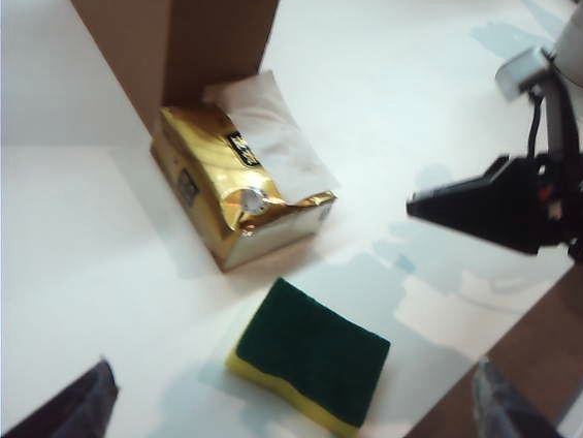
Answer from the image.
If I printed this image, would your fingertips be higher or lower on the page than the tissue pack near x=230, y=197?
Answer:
Lower
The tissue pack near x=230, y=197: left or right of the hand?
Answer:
Left
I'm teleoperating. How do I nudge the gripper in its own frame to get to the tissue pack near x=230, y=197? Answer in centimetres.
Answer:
Left: 7 cm, down: 10 cm and forward: 24 cm
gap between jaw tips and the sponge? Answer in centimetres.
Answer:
About 25 cm
